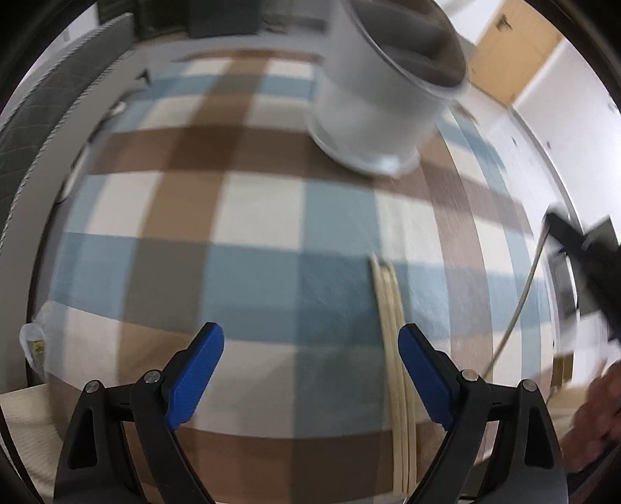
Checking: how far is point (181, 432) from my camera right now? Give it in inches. Roughly 4.3 inches from the viewpoint.
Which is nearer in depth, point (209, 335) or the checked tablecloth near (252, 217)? The nearer one is point (209, 335).
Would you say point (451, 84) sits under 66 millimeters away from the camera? Nope
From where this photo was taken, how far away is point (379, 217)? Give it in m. Roughly 0.189 meters from the viewpoint.
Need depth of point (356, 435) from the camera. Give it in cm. Around 13.0 centimeters.
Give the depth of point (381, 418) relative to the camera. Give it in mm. Approximately 137 millimeters.
